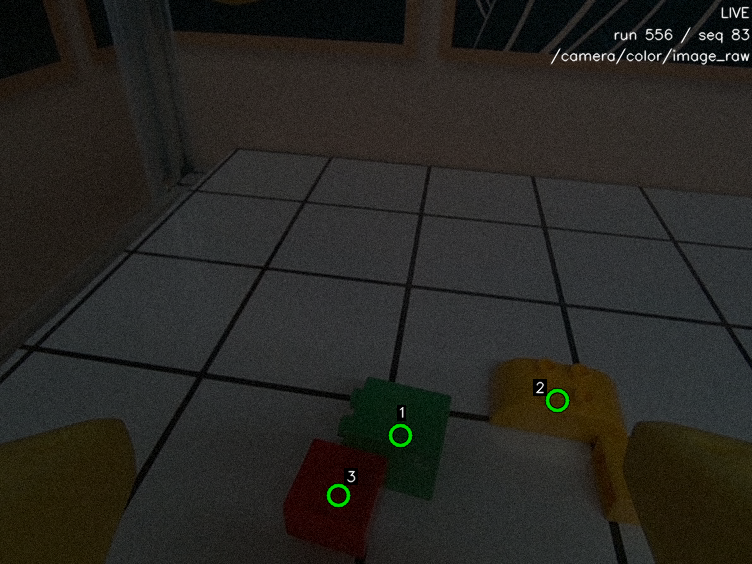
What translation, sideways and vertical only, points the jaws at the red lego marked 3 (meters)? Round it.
Left 0.01 meters and down 0.09 meters.
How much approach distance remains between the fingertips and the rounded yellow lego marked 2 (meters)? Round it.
Roughly 0.11 meters.
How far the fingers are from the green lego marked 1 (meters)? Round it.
Roughly 0.11 meters.
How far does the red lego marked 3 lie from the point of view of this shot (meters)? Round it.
Roughly 0.19 meters.
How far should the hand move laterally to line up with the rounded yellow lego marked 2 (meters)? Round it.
Right 0.08 meters.
